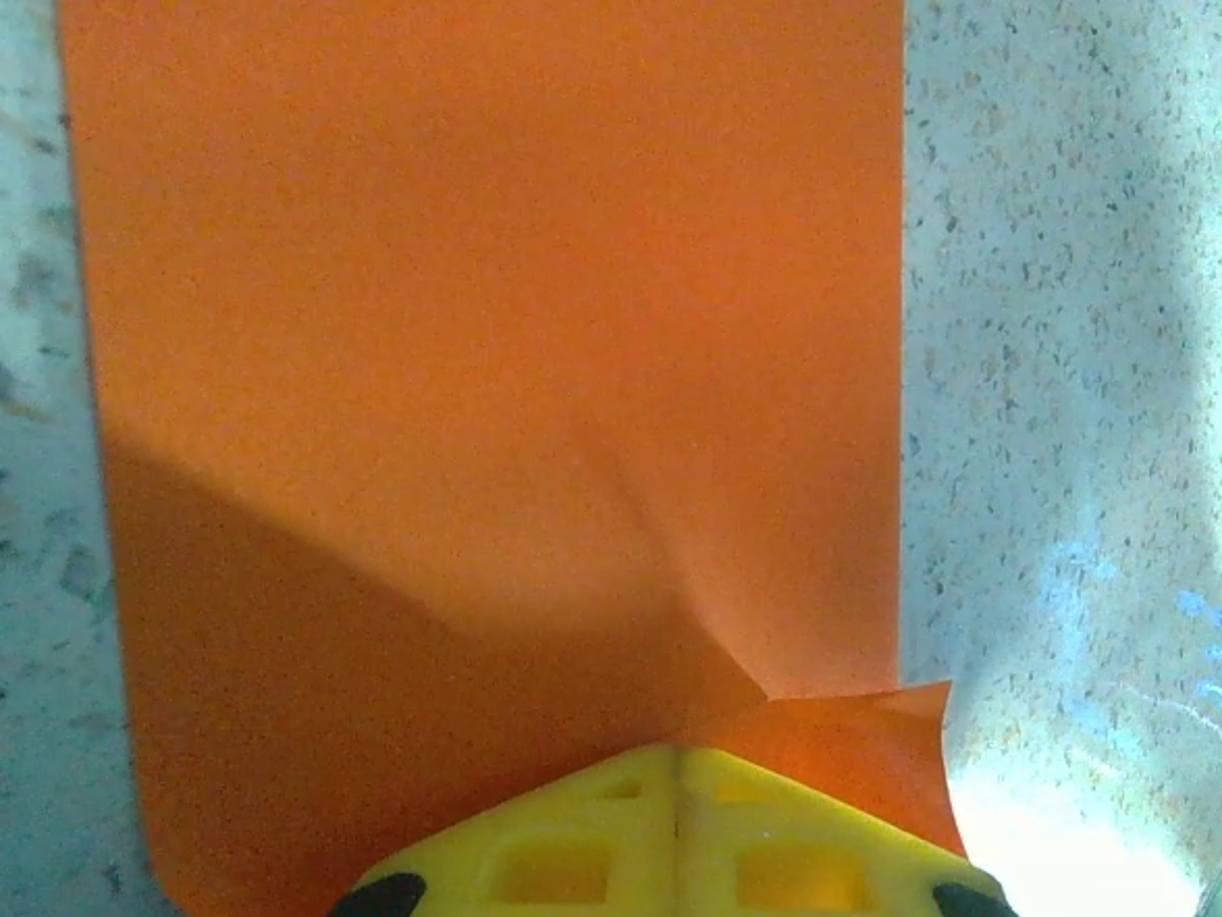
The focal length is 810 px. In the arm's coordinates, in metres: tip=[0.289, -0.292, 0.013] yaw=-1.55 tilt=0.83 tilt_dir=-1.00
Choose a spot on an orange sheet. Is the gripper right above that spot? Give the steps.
Orange sheet: at (495, 306)
Going straight down, the gripper lands at: (654, 784)
Offset right in the picture ≈ -0.021 m
Offset up in the picture ≈ 0.053 m
Picture right, in the arm's axes = (cos(yaw), sin(yaw)) = (cos(-1.55), sin(-1.55)) = (0.021, -1.000)
Picture up, in the arm's axes = (-sin(yaw), cos(yaw)) = (1.000, 0.021)
Move = offset right × picture right + offset up × picture up = -0.021 × (0.021, -1.000) + 0.053 × (1.000, 0.021) = (0.053, 0.022) m
New position = tip + move = (0.289, -0.292) + (0.053, 0.022) = (0.342, -0.270) m
Length of the move = √(0.053² + 0.022²) = 0.057 m
Lined up (within 0.02 m)? 0.057 ≥ 0.02, so no
